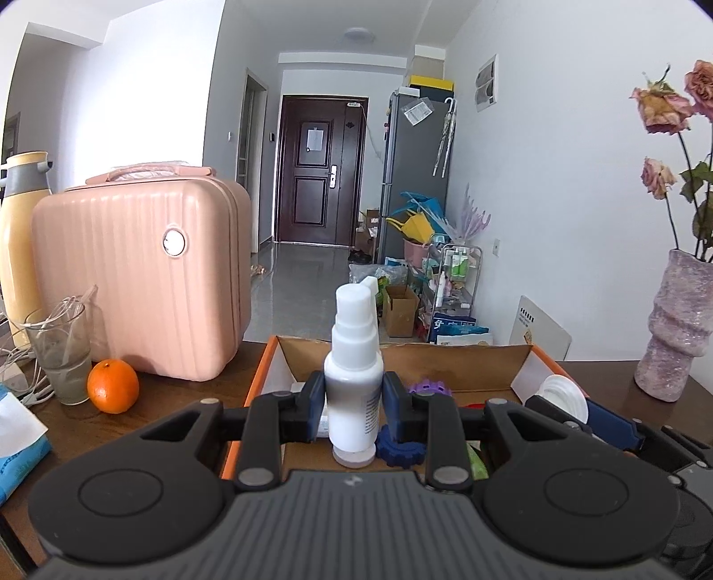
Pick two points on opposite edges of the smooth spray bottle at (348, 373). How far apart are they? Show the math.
Actual size ≈ 2.5 cm
Edge pixels: (325, 375), (383, 371)
Apparent size = √((383 - 325)² + (375 - 371)²) = 58 px
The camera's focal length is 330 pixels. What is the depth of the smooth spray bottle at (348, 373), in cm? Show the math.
Depth = focal length · actual size / apparent size = 330 · 2.5 / 58 = 14.2 cm
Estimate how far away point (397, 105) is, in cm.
246.9
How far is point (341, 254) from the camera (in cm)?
425.5
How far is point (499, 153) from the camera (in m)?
1.63
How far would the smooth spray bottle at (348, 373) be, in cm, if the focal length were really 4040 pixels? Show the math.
Depth = focal length · actual size / apparent size = 4040 · 2.5 / 58 = 174.1 cm
